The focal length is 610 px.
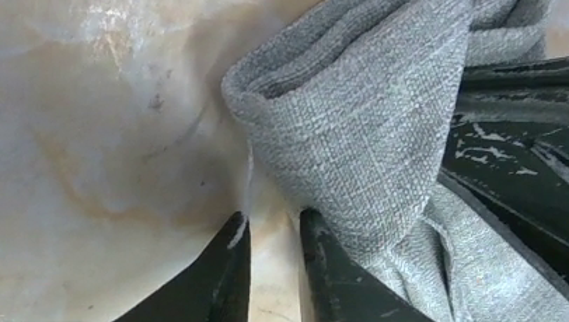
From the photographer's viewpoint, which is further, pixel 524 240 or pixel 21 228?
pixel 524 240

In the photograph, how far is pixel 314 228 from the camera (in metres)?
0.128

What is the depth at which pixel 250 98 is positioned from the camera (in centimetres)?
12.3

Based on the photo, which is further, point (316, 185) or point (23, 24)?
point (316, 185)

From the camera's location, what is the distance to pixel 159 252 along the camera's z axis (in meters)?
0.140

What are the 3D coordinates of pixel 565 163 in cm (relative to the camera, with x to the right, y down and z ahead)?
(6.3, 0.0, 13.6)

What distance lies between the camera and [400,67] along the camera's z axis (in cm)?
12.4

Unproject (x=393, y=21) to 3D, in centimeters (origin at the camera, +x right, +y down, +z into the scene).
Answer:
(2.2, -2.9, 12.6)

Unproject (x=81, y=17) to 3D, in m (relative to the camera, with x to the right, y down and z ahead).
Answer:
(-0.036, -0.025, 0.105)

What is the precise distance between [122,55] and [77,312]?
2.32 inches

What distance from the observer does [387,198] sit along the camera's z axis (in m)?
0.131

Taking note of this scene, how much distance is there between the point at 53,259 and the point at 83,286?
0.036ft

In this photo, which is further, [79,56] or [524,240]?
[524,240]

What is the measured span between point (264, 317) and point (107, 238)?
2.45 inches

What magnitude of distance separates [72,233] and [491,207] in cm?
9.8

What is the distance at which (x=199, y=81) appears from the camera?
12.6 cm

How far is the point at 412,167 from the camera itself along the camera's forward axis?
0.430 ft

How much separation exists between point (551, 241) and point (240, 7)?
0.095 metres

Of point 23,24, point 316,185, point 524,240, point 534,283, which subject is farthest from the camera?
point 534,283

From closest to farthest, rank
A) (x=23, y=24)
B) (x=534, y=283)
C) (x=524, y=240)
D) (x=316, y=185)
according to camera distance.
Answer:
1. (x=23, y=24)
2. (x=316, y=185)
3. (x=524, y=240)
4. (x=534, y=283)

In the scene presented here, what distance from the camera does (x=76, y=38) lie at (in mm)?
106

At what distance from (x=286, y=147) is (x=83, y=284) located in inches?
2.10

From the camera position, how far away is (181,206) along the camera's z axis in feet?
0.452
